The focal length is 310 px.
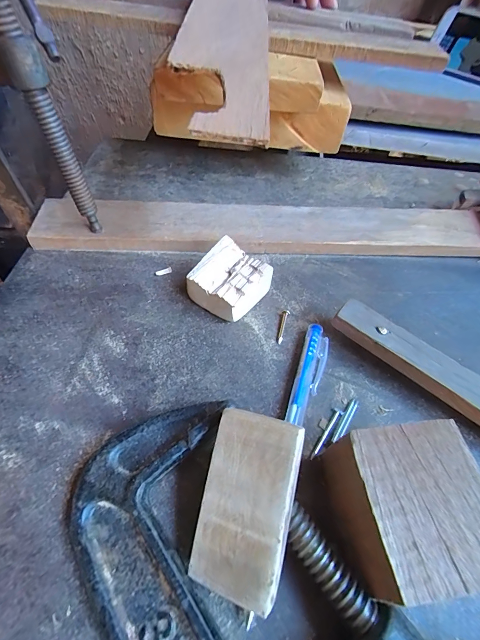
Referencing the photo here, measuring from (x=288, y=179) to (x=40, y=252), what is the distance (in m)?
0.22

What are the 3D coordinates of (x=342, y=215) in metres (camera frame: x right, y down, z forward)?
(0.084, -0.086, 0.258)

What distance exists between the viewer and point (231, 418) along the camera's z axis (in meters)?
0.13

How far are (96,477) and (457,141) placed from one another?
0.47m

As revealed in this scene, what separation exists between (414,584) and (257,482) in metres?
0.06

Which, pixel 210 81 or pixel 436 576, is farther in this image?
pixel 210 81

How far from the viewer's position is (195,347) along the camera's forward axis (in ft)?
0.60

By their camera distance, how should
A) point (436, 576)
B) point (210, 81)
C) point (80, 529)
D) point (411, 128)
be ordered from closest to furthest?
1. point (436, 576)
2. point (80, 529)
3. point (210, 81)
4. point (411, 128)

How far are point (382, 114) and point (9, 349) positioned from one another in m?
0.43

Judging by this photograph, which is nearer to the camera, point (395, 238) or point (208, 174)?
point (395, 238)

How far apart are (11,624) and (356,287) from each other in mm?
238

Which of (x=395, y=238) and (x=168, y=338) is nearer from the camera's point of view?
(x=168, y=338)

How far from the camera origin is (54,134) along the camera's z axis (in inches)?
6.98

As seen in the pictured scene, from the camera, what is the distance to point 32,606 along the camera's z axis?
11.4 centimetres

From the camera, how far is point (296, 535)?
0.387ft

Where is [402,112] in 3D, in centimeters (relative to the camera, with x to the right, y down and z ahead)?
(18.6, -23.8, 35.9)

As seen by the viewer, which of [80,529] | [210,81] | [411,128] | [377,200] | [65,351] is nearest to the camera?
[80,529]

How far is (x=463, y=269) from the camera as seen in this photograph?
0.24 metres

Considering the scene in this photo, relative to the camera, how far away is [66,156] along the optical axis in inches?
7.33

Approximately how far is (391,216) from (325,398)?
17.5 cm

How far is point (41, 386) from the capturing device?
16.4 cm

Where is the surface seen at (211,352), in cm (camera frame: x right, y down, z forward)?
(-1.7, 1.9, 18.3)

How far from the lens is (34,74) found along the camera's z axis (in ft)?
0.51
